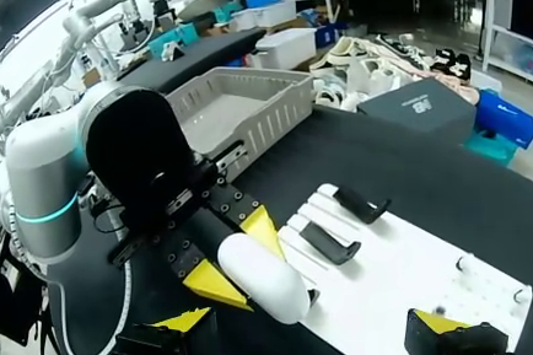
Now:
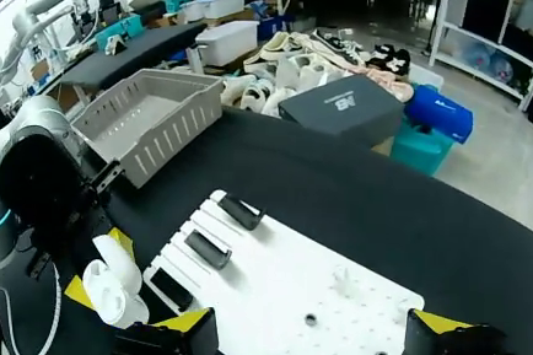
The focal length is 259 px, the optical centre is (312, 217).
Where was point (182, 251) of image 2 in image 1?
[292, 246]
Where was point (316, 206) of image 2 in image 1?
[428, 202]
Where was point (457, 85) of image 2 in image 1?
[511, 90]
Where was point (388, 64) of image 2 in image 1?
[451, 69]
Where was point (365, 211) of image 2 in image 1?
[473, 207]
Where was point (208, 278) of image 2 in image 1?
[324, 273]
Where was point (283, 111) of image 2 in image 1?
[362, 113]
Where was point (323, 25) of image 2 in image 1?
[374, 32]
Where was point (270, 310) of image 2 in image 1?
[396, 305]
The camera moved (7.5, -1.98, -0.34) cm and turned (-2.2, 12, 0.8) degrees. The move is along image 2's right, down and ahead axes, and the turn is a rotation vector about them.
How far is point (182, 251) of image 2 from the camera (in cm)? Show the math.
Match in image 1: (292, 246)
Lens distortion: too large to triangulate
Depth: about 28.7 cm
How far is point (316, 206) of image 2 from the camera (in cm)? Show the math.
Match in image 1: (428, 202)
Lens distortion: too large to triangulate
Depth: about 33.1 cm
